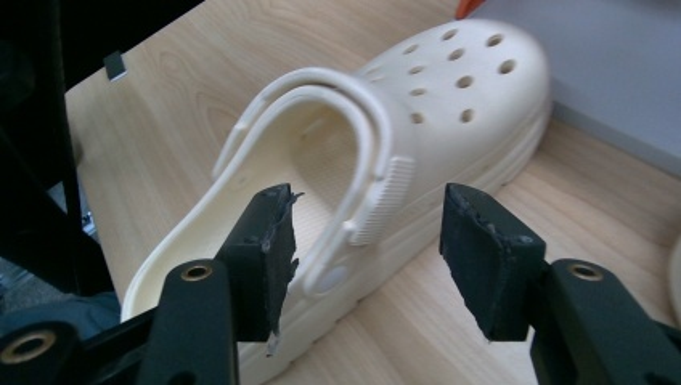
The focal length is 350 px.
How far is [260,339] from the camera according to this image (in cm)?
7.6

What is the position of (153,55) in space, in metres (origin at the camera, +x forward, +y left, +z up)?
(0.374, 0.201, 0.148)

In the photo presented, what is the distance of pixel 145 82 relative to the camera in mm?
352

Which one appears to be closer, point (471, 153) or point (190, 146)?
point (471, 153)

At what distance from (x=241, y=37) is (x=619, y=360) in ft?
1.238

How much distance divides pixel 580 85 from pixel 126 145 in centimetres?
35.4

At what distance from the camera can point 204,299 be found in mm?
61

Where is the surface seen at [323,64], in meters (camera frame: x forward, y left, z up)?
(0.299, 0.014, 0.109)

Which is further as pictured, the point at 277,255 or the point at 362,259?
the point at 362,259

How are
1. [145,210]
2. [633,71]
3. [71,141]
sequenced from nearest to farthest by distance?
1. [633,71]
2. [145,210]
3. [71,141]

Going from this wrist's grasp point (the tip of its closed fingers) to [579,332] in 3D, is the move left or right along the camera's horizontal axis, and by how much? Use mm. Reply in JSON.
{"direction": "right", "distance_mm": 29}

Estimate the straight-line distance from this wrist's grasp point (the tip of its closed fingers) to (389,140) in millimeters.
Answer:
27

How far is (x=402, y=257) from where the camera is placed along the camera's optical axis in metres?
0.187

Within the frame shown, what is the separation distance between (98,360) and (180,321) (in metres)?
0.019

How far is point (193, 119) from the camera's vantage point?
30.4 cm

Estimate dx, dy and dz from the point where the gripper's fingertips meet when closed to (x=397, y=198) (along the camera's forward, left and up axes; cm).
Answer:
(1.7, -1.3, 0.4)

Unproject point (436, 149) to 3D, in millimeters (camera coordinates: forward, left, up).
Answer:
(149, -41, 18)

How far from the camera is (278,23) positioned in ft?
1.138

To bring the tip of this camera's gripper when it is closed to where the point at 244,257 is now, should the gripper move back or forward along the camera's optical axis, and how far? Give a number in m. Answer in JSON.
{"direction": "back", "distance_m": 0.041}

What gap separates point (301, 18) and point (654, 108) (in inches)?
11.34

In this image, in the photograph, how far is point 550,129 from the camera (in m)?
0.216

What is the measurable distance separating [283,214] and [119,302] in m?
0.209

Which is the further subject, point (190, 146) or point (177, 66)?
point (177, 66)

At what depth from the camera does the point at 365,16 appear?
31.9cm

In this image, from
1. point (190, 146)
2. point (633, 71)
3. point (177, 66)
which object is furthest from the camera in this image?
point (177, 66)

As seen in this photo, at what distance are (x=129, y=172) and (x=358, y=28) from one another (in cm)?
23.5

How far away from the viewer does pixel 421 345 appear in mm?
173
